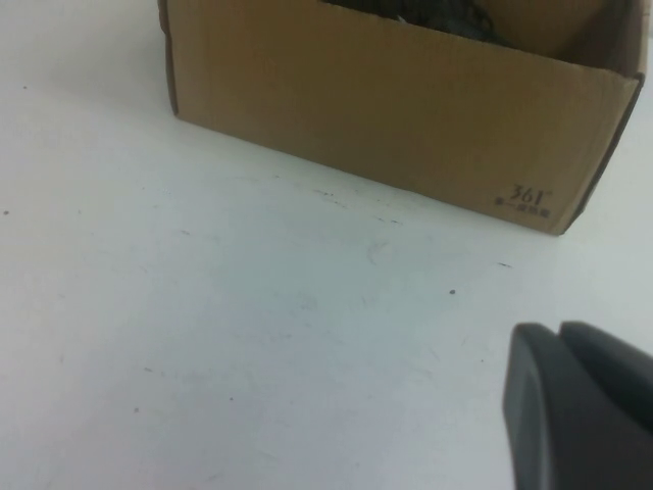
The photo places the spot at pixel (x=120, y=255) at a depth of 39.1 cm.
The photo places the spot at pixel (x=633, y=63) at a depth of 37.5 cm.
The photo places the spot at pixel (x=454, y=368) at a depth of 34.8 cm.
